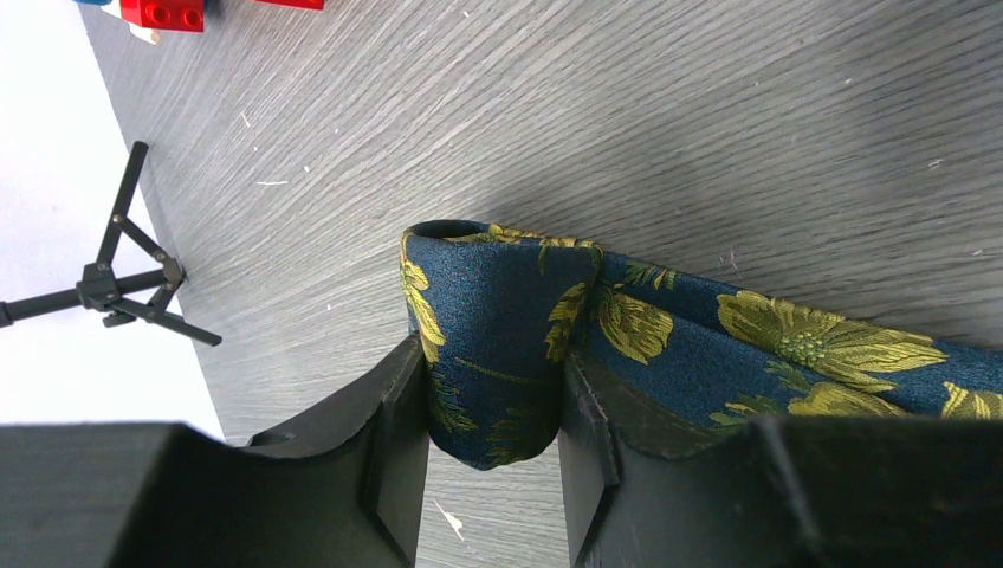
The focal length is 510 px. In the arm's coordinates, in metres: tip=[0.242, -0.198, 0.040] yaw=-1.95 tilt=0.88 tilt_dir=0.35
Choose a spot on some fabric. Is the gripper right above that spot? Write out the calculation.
Fabric: at (732, 355)
Going straight down, the gripper lands at: (554, 320)
Error right in the image ≈ 0.061 m
Error up in the image ≈ 0.007 m (measured parallel to the ground, though from here the point appears below the landing spot)
Image right, in the arm's axes = (cos(yaw), sin(yaw)) = (cos(-1.95), sin(-1.95)) = (-0.370, -0.929)
Image up, in the arm's axes = (-sin(yaw), cos(yaw)) = (0.929, -0.370)
Move = error right × image right + error up × image up = 0.061 × (-0.370, -0.929) + 0.007 × (0.929, -0.370) = (-0.016, -0.059) m
New position = tip + move = (0.242, -0.198) + (-0.016, -0.059) = (0.226, -0.257) m
Distance to move = √((-0.016)² + (-0.059)²) = 0.061 m
Lined up (within 0.02 m)? 0.061 ≥ 0.02, so no
